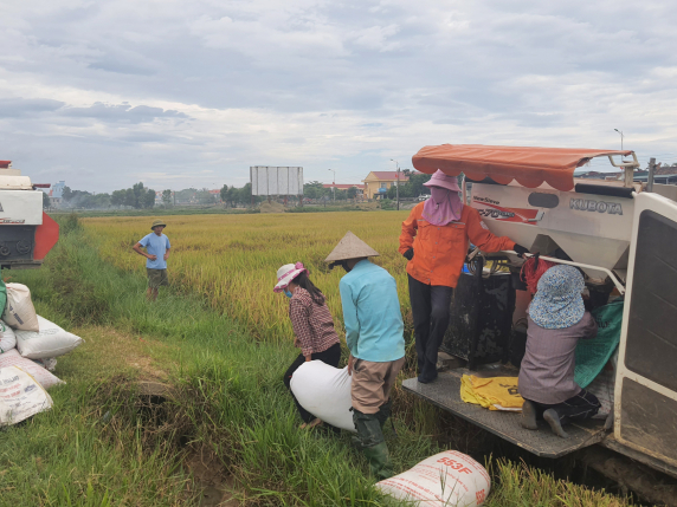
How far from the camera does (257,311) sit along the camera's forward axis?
6794 millimetres

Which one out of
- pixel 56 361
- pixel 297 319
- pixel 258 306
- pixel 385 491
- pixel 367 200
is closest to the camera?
pixel 385 491

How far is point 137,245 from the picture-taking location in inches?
341

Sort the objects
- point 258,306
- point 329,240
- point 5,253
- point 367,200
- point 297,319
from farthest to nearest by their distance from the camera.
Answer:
1. point 367,200
2. point 329,240
3. point 5,253
4. point 258,306
5. point 297,319

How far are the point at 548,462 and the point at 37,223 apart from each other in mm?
8699

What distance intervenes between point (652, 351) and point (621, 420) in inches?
18.5

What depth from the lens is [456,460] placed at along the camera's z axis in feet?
10.5

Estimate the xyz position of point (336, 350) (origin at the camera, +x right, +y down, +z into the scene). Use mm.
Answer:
(-14, 771, 4379)

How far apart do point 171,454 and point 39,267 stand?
24.8 ft

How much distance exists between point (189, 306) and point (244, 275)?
129 centimetres

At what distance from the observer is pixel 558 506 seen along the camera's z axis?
2902 millimetres

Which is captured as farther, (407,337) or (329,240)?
(329,240)

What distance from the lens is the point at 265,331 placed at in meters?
6.28

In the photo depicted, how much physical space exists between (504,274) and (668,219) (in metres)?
1.77

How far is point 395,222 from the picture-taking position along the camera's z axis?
2398cm

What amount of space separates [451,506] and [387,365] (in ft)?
3.12

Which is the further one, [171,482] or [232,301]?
[232,301]

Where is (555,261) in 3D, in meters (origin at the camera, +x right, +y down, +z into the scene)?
(1.49, 0.06, 3.76)

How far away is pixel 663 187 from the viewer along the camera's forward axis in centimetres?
366

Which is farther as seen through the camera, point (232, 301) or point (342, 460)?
point (232, 301)

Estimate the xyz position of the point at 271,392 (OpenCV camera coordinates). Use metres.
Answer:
(-0.54, 1.14, 4.49)

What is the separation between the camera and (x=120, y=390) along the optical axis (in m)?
4.46

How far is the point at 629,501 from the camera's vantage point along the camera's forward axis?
3210 millimetres
